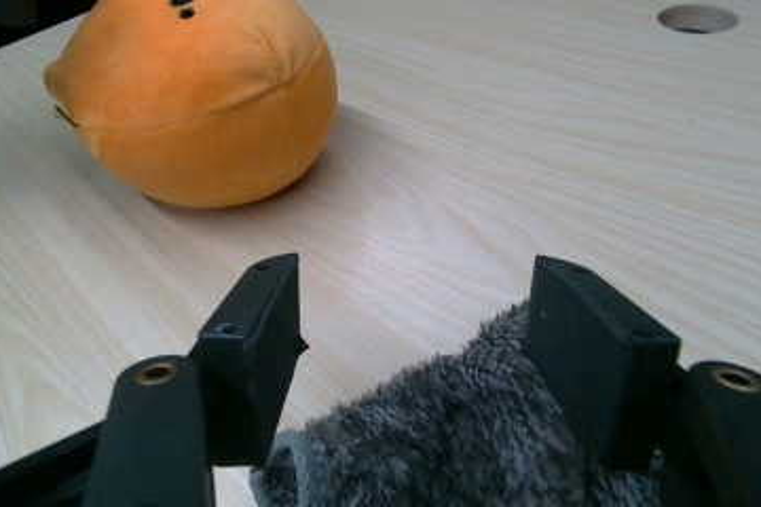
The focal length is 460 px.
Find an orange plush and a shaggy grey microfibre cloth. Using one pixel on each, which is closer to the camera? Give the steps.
Orange plush: at (191, 81), depth ≈ 18.5 cm
Shaggy grey microfibre cloth: at (455, 438), depth ≈ 11.5 cm
Comparison: 11.5 < 18.5
Closer to the camera: shaggy grey microfibre cloth
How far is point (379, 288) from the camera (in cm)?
20.3
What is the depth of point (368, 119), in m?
0.295
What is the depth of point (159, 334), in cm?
20.2
